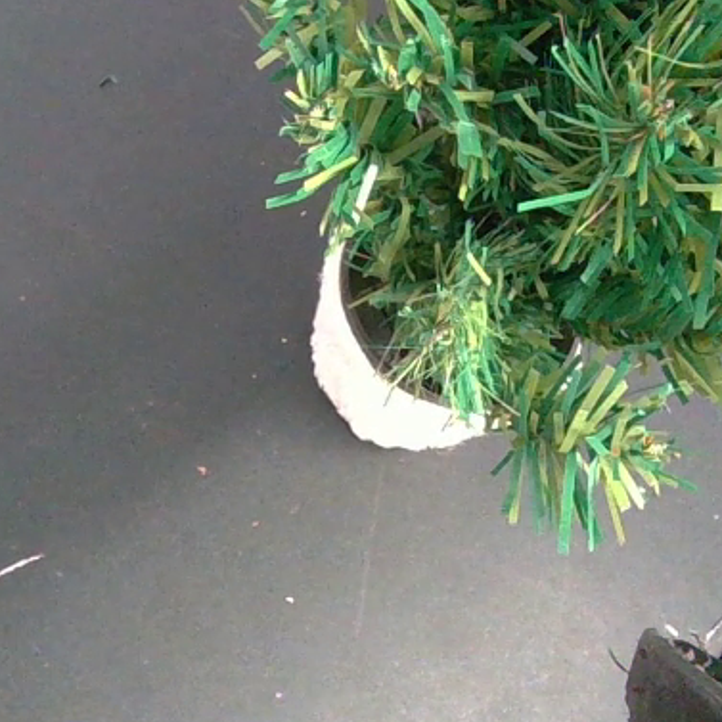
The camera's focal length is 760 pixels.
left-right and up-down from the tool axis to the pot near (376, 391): right by 3.3 cm / down by 3.9 cm
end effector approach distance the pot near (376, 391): 18.2 cm
